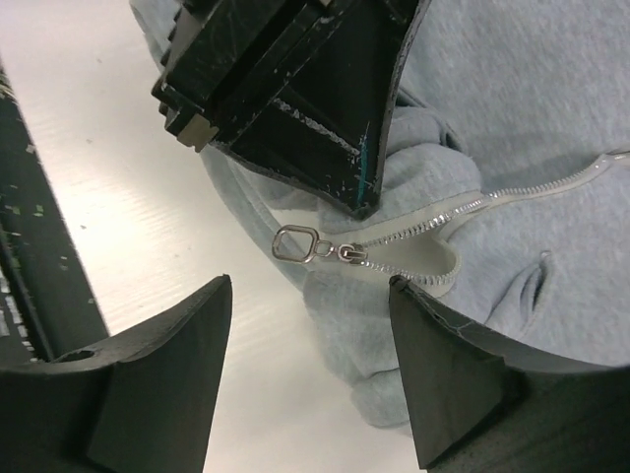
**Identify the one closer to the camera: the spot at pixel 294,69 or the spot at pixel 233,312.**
The spot at pixel 294,69.

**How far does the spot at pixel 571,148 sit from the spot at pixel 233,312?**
approx 0.263 meters

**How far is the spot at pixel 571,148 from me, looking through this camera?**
0.266 meters from the camera.

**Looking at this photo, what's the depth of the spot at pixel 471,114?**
The spot at pixel 471,114 sits about 0.279 meters away.

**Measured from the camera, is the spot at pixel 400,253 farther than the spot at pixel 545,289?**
no

